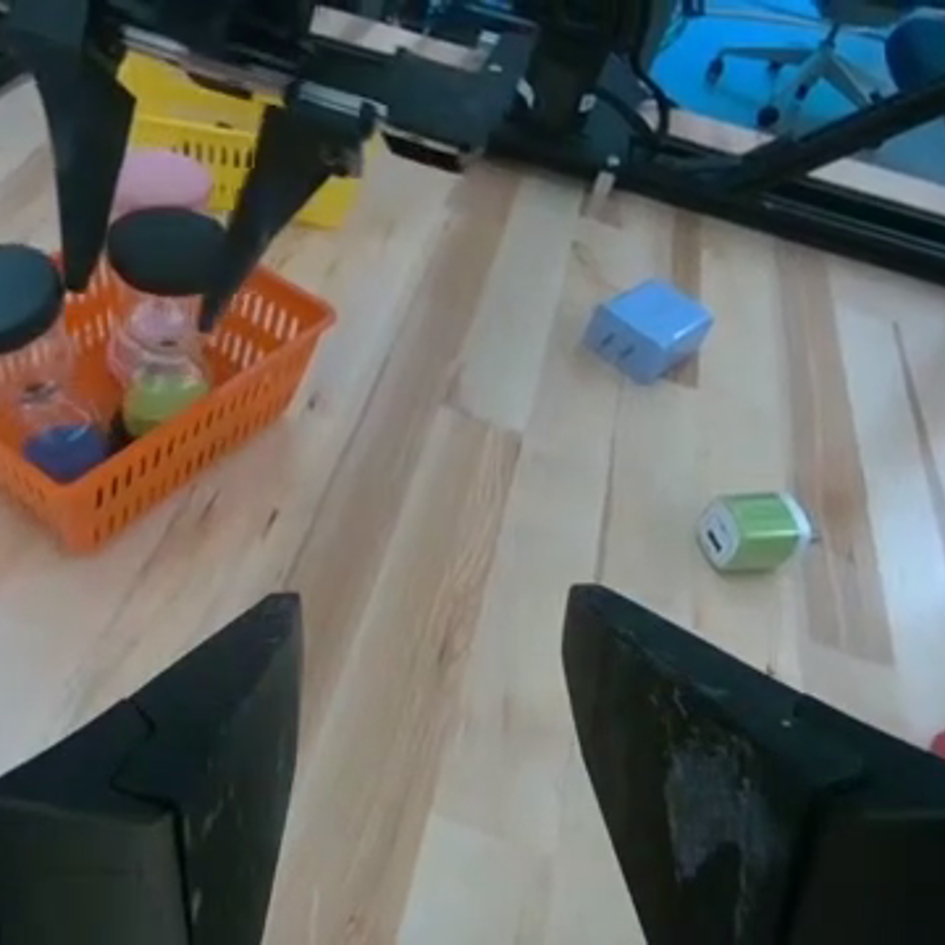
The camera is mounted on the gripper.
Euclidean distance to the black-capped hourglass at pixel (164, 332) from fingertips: 25.0 cm
